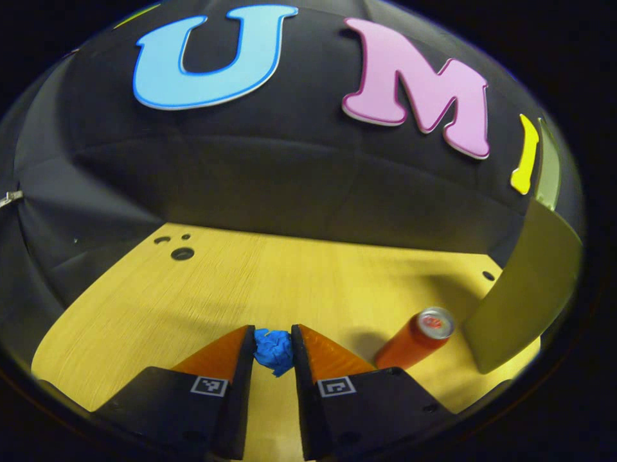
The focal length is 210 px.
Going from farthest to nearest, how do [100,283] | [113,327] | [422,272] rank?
[422,272] → [100,283] → [113,327]

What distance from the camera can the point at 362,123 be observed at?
0.306m

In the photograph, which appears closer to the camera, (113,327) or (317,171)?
(113,327)

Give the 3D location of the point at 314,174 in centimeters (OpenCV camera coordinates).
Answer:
(1.4, -12.0, 37.2)

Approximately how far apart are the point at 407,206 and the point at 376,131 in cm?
19.3

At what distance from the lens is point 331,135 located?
1.059 feet

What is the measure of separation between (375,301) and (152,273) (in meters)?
0.435

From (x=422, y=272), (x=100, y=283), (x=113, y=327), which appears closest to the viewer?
(x=113, y=327)

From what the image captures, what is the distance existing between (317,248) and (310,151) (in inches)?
10.22

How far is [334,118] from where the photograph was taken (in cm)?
30.2

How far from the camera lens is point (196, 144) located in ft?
1.031

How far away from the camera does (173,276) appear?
0.317m

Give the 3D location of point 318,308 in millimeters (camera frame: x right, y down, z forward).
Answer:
(21, 146, 319)

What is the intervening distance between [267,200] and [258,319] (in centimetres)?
26.1

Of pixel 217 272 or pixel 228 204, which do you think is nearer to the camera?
pixel 217 272

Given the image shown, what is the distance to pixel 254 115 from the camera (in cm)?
29.2

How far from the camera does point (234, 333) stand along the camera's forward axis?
119 millimetres

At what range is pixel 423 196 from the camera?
0.390 meters

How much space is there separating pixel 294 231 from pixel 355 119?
30.4 centimetres

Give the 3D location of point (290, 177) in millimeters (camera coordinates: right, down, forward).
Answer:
(-31, -115, 375)

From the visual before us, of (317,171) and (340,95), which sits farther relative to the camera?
(317,171)

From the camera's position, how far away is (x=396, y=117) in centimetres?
28.9

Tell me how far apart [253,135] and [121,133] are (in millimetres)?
305
